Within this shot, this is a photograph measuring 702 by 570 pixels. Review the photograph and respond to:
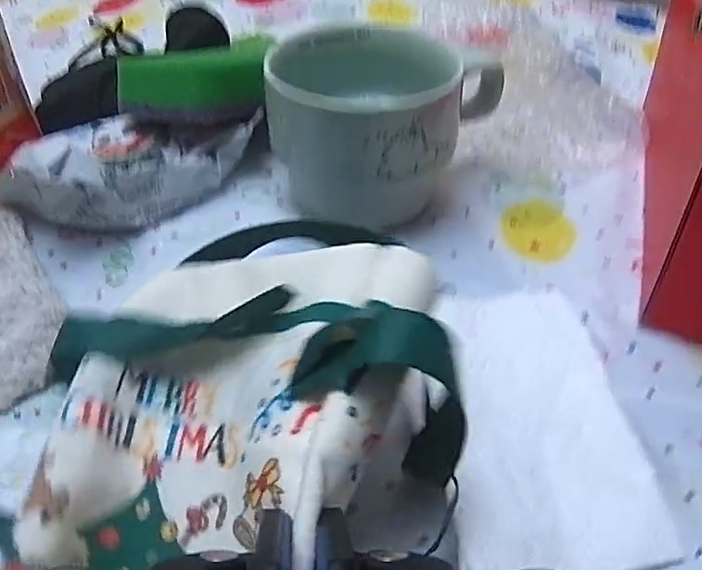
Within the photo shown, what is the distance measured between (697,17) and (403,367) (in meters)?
0.255

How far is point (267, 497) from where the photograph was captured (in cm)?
14.9

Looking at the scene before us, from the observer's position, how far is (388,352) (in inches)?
6.04

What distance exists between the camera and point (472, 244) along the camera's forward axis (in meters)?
0.320

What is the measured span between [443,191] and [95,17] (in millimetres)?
368

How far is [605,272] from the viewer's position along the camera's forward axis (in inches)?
12.19

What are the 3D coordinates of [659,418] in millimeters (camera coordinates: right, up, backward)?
(123, -50, -251)

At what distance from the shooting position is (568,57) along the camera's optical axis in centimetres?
46.7

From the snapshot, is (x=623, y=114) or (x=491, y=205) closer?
(x=491, y=205)

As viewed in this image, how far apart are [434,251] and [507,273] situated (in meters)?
0.035

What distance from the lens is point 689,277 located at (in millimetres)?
257

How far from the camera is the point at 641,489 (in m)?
0.224

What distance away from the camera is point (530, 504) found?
0.722ft

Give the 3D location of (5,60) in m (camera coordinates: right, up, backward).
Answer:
(-0.179, 0.124, -0.320)

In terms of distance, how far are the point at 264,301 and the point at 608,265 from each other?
196mm

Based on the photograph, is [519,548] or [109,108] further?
[109,108]

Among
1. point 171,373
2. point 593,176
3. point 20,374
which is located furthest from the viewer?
point 593,176

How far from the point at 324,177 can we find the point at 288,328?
5.32 inches

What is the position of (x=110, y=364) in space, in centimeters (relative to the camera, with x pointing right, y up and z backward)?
(-7.0, -2.3, -19.3)

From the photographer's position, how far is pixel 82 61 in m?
0.467

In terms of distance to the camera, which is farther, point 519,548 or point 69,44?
point 69,44

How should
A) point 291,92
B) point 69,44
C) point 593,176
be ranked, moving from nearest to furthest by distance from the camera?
point 291,92, point 593,176, point 69,44

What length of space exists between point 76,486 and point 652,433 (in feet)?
0.678
